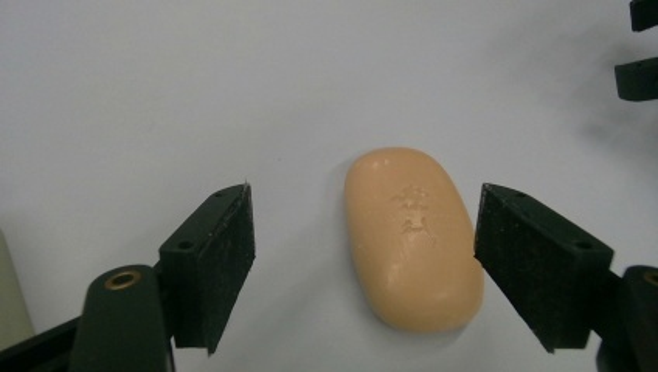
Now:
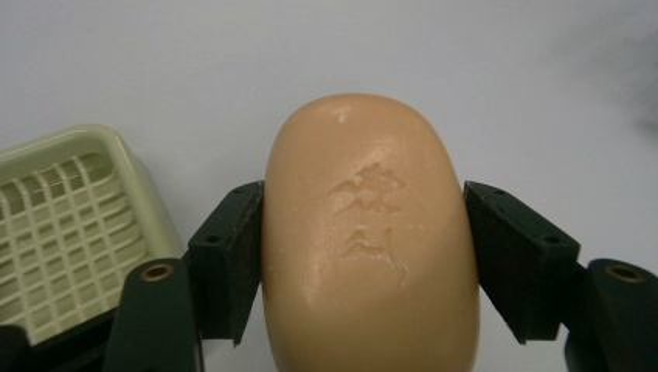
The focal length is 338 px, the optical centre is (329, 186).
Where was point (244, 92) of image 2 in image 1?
[137, 128]
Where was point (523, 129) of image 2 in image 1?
[456, 145]
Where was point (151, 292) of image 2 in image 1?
on the gripper
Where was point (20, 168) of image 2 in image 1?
out of view
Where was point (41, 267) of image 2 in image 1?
out of view
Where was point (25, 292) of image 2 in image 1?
out of view
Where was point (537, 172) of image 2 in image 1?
[471, 195]
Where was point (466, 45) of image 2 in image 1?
[394, 55]
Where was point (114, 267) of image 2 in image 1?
out of view
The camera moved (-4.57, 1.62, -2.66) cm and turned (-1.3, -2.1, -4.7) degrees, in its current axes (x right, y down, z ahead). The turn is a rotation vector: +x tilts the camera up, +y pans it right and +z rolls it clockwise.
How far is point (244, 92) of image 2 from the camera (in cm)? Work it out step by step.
Match in image 1: (137, 128)
Lens distortion: small
With the camera's turn undone = (137, 128) rotated by (1.3, 2.1, 4.7) degrees = (158, 106)
Parallax in x = 158 − 244 = -86 px
Pixels from centre = 158 − 329 = -171 px
Depth = (focal length × move right − pixels from centre × move ahead) ÷ parallax = (338 × (-4.57) − (-171) × (-2.66)) ÷ (-86) = (-1544.66 − 454.86) ÷ (-86) = -1999.52 ÷ (-86) = 23.3 cm
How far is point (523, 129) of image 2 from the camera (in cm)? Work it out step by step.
Match in image 1: (456, 145)
Lens distortion: small
With the camera's turn undone = (456, 145) rotated by (1.3, 2.1, 4.7) degrees = (474, 148)
Parallax in x = 474 − 523 = -49 px
Pixels from centre = 474 − 329 = 145 px
Depth = (focal length × move right − pixels from centre × move ahead) ÷ parallax = (338 × (-4.57) − 145 × (-2.66)) ÷ (-49) = (-1544.66 − (-385.7)) ÷ (-49) = -1158.96 ÷ (-49) = 23.7 cm
